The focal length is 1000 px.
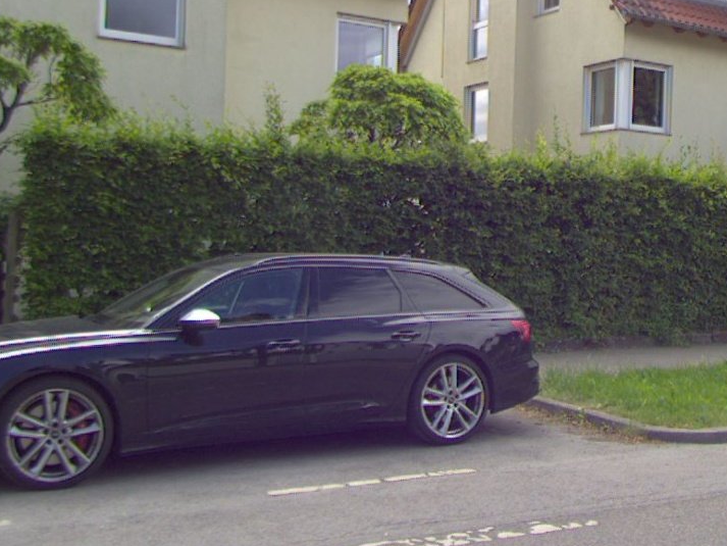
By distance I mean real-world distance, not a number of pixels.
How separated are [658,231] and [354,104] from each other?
4.81 metres

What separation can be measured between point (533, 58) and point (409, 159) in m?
11.1

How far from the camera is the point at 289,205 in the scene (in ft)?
39.4

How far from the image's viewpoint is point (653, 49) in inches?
805

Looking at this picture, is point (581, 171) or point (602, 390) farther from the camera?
point (581, 171)

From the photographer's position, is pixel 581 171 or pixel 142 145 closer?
pixel 142 145

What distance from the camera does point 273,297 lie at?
26.3 ft

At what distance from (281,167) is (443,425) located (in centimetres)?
486

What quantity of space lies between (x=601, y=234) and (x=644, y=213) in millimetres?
766

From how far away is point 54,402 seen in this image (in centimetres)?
689

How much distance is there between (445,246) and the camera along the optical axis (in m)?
12.9

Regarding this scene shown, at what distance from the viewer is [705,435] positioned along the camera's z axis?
7.68 metres

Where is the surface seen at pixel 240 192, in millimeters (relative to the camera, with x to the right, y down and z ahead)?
(-1357, -877, 11656)

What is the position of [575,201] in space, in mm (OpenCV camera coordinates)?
(3054, -994, 14165)

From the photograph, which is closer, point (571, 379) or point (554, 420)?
point (554, 420)

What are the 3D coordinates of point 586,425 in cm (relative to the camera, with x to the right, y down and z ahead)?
(185, 122, 818)

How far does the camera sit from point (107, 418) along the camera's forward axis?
22.7 ft

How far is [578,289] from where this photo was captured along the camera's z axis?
14.0 metres

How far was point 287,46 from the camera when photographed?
674 inches

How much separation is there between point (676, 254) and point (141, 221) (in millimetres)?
7671

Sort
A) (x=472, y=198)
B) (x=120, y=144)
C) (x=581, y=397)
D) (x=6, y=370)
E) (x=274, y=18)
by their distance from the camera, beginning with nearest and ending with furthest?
(x=6, y=370) < (x=581, y=397) < (x=120, y=144) < (x=472, y=198) < (x=274, y=18)

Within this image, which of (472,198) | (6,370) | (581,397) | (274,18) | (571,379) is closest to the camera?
(6,370)

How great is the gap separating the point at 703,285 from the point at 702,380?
5.66 metres
